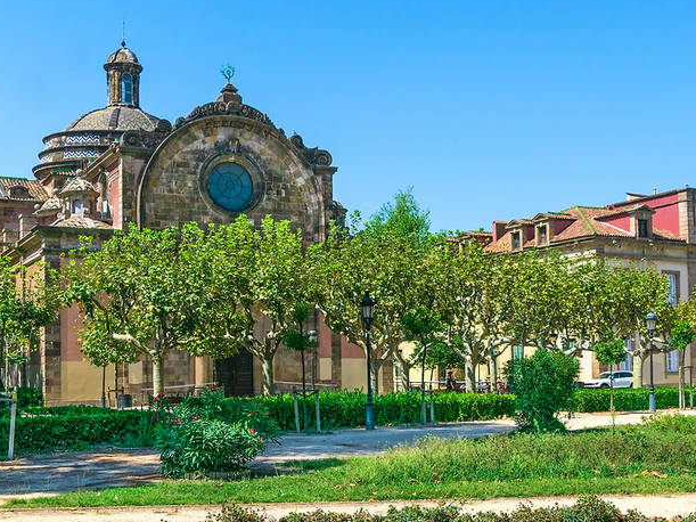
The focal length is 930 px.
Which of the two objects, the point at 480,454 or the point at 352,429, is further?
the point at 352,429

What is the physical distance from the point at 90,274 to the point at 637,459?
20.3m

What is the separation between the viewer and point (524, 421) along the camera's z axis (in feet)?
71.5

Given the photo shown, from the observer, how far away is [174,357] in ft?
131

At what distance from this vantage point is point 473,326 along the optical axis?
39.2 metres

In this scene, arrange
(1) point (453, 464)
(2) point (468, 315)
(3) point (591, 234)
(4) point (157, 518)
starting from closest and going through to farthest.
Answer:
(4) point (157, 518), (1) point (453, 464), (2) point (468, 315), (3) point (591, 234)

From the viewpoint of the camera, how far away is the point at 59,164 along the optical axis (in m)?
54.4

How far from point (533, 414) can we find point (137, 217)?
23470 mm

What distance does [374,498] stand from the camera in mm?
13957

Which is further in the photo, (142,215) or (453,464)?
(142,215)

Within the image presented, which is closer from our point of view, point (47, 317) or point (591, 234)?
point (47, 317)

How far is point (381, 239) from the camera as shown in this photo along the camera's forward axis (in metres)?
37.1

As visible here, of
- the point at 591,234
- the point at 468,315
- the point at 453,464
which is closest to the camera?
the point at 453,464

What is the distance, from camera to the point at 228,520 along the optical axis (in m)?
10.3

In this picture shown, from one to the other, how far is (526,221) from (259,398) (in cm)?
2881

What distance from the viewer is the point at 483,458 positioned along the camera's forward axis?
16.7 m

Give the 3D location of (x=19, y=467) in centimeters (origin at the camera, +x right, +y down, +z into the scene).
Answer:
(-667, 421, 1888)

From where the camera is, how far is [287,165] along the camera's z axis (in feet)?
143

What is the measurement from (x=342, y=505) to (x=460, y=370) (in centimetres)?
4372

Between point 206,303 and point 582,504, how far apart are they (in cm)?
2058

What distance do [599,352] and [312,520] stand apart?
27.1 metres

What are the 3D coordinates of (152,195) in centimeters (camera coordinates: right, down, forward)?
(-850, -284, 4048)

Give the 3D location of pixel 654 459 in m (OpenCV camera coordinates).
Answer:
(5.67, 3.68, 17.29)
